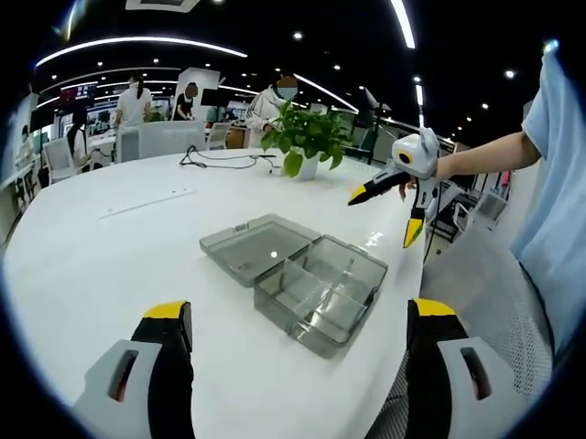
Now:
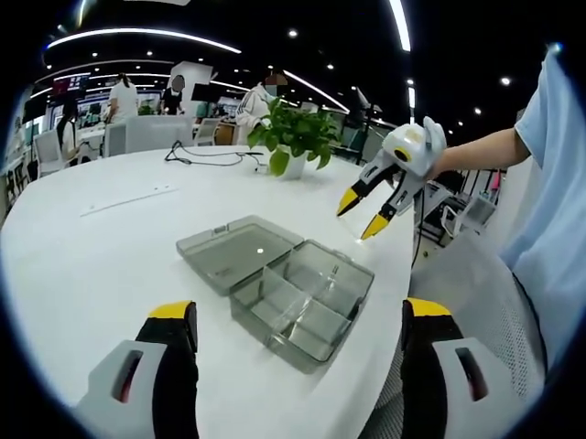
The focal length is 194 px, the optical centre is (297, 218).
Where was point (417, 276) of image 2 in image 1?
[428, 271]
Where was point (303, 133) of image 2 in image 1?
[315, 134]
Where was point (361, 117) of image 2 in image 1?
[370, 117]
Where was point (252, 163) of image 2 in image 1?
[266, 165]
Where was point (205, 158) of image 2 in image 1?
[220, 162]
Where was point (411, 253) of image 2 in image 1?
[423, 249]
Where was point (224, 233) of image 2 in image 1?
[245, 231]
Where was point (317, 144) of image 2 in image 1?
[329, 144]
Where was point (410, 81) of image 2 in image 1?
[417, 79]
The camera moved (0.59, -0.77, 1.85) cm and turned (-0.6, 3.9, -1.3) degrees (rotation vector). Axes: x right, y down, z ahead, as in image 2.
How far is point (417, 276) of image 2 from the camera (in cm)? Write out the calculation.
Match in image 1: (428, 271)
Lens distortion: too large to triangulate
Estimated depth ≈ 33.4 cm
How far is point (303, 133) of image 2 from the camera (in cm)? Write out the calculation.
Match in image 1: (315, 134)
Lens distortion: too large to triangulate
Estimated depth ≈ 61.5 cm
